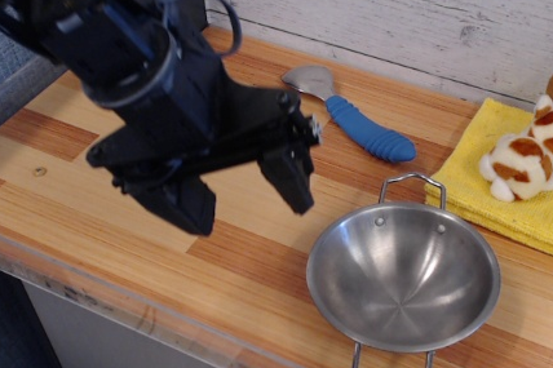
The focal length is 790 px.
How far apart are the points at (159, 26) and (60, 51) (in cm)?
4.2
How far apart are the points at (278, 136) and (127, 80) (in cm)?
6.8
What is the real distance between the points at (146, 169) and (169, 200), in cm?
1.8
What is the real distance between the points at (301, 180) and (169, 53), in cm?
8.4
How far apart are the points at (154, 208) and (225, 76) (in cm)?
7.1
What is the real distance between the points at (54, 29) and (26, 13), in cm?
2.4
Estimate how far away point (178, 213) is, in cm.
36.9
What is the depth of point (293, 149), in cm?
34.1
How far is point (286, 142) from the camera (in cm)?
33.4
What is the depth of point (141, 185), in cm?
35.1
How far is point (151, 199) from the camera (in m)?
0.357
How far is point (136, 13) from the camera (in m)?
0.287
